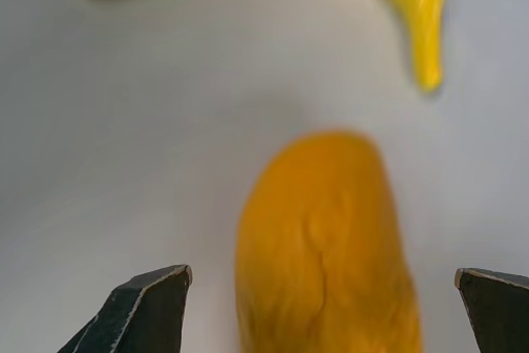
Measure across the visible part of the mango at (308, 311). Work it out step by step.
Real size ≈ 5.0 cm
Edge pixels: (237, 317), (418, 304)
Size in the image = √((418 − 237)² + (317 − 304)²) = 181 px
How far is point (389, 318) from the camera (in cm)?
10.7
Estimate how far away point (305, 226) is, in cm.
10.6
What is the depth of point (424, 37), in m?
0.168
